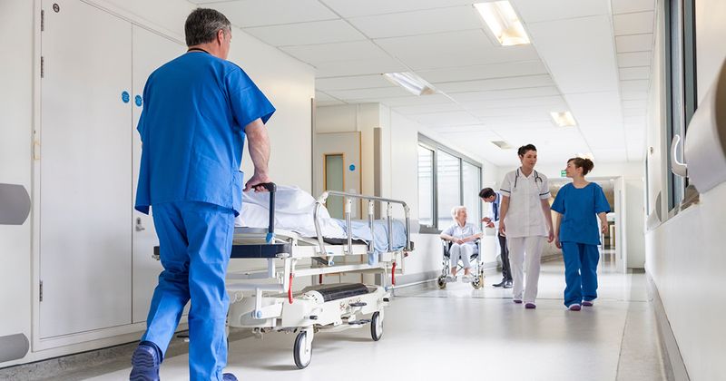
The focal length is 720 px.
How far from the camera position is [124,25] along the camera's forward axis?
4324 mm

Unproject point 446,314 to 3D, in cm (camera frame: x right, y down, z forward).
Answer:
(74, 109, 636)

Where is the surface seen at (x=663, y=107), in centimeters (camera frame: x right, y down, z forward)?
(194, -54, 468)

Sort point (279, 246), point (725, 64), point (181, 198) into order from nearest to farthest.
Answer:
point (725, 64) < point (181, 198) < point (279, 246)

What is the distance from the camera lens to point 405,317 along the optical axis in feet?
20.2

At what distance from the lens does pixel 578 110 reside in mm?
9375

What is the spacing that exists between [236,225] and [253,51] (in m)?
2.65

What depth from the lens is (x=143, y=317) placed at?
4406 mm

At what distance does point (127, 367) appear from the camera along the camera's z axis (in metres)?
3.93

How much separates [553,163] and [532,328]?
1190 centimetres

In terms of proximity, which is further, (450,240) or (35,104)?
(450,240)

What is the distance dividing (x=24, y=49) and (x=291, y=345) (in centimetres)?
239

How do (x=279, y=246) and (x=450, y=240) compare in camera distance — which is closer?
(x=279, y=246)

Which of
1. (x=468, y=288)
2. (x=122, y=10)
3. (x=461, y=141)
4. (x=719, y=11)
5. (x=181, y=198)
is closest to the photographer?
(x=719, y=11)

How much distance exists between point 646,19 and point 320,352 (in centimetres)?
361

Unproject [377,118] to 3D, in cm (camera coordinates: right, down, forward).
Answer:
(19, -91, 915)

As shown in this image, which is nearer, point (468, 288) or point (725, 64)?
point (725, 64)

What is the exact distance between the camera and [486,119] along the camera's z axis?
412 inches

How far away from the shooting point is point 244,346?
471 centimetres

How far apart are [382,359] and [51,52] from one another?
2410mm

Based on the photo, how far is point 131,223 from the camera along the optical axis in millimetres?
4324

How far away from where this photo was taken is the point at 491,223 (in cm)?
1061

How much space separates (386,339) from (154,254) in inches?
67.4
